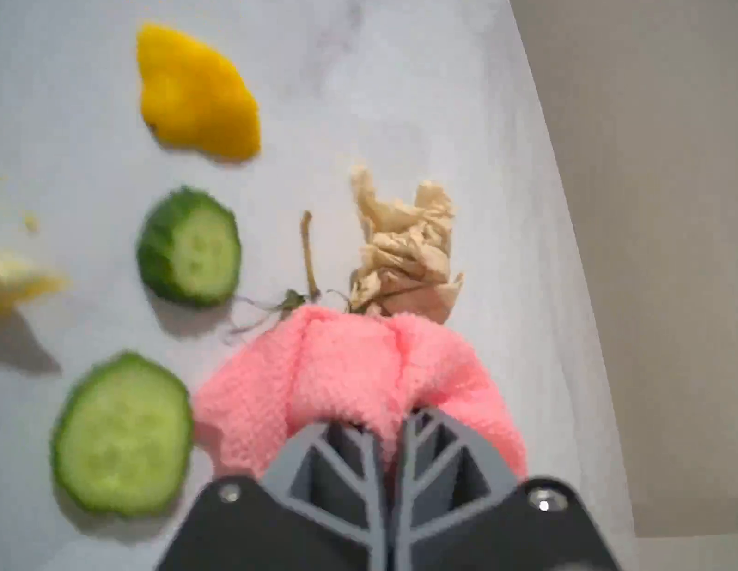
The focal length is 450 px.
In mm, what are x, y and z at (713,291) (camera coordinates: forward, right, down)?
(752, 639, 14)

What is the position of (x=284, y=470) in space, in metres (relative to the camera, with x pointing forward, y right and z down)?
(0.083, -0.016, 0.035)

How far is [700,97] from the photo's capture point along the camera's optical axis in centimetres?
65.7

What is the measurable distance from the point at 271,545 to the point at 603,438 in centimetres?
67.2

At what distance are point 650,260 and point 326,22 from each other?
819 millimetres

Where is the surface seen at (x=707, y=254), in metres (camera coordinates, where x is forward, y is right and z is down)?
(0.737, 0.614, -0.055)

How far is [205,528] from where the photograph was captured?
0.066 meters

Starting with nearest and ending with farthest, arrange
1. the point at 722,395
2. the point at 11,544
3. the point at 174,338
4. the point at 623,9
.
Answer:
the point at 11,544
the point at 174,338
the point at 623,9
the point at 722,395

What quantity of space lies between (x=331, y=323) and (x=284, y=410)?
2.5cm

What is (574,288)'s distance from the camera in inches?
23.54

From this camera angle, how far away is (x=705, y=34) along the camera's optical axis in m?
0.619

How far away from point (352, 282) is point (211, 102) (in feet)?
0.253

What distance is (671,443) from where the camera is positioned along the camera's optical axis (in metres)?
0.884

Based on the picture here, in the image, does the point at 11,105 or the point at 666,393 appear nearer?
the point at 11,105

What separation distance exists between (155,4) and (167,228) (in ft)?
0.212

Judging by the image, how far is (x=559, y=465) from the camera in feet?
1.198

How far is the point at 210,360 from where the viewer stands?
10.9 centimetres

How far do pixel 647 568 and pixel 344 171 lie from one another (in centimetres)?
123.3

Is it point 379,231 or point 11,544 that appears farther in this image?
point 379,231

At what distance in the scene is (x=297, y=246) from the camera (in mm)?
142

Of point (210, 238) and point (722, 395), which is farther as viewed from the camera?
point (722, 395)

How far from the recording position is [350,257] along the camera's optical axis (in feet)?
0.542

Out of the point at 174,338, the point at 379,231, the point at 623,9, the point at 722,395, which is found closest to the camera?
the point at 174,338
